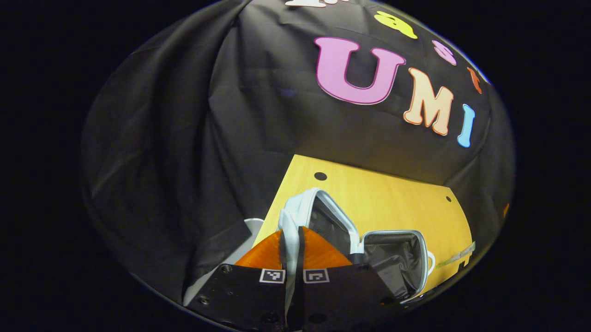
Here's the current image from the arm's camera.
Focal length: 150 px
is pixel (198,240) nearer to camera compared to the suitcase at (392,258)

No

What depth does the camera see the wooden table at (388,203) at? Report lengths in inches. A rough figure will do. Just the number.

19

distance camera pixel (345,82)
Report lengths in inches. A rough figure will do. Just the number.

16

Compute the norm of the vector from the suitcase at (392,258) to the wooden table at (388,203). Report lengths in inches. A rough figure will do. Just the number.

11

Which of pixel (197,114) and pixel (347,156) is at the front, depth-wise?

pixel (197,114)

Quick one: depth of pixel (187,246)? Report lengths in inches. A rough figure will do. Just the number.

20

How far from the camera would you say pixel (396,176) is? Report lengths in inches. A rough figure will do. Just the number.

25

